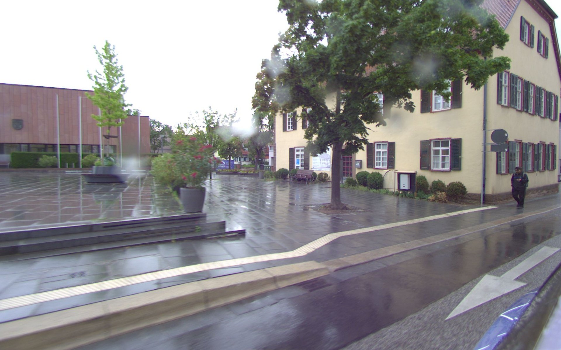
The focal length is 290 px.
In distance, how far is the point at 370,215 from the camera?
9.12 meters

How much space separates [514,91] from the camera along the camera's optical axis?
45.3 ft

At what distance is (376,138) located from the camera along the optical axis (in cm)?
1766

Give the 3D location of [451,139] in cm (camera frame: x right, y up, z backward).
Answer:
(857, 152, -1421)

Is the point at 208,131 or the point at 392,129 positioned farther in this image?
the point at 208,131

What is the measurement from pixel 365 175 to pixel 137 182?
41.9 feet

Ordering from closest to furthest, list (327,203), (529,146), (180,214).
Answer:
(180,214), (327,203), (529,146)

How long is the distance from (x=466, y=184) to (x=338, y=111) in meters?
7.98

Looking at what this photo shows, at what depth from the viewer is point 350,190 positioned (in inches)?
610

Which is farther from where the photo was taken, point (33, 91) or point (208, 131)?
point (33, 91)

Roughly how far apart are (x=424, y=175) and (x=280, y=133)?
1385cm

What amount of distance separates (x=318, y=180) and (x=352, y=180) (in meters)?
3.59

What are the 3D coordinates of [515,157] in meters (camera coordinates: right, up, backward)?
(11.65, 0.66, -14.13)

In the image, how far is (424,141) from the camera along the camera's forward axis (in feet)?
49.8

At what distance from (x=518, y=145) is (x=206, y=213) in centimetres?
1601

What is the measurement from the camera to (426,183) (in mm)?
14474

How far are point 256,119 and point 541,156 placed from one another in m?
24.0

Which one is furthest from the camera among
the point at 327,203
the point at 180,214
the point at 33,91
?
the point at 33,91

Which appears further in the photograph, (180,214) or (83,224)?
(180,214)

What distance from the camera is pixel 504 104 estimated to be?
13275mm

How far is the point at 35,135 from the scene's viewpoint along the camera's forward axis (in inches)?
1374

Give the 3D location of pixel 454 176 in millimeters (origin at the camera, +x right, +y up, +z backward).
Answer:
(8642, -202, -14112)

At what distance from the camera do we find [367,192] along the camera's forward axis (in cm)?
1657
